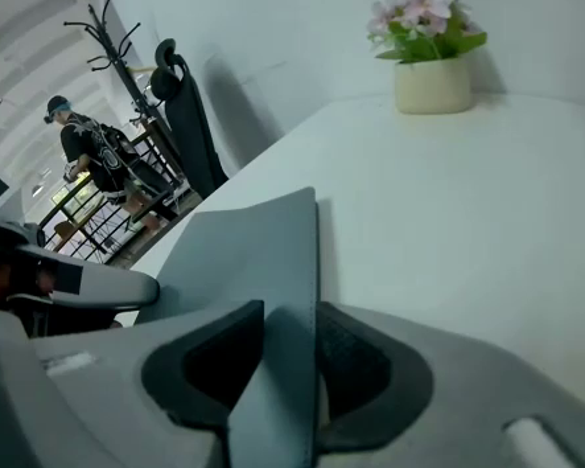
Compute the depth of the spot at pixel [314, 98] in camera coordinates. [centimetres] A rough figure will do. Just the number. 49
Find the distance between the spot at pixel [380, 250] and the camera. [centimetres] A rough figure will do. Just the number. 14
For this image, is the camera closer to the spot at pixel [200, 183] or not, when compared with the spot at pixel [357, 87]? no
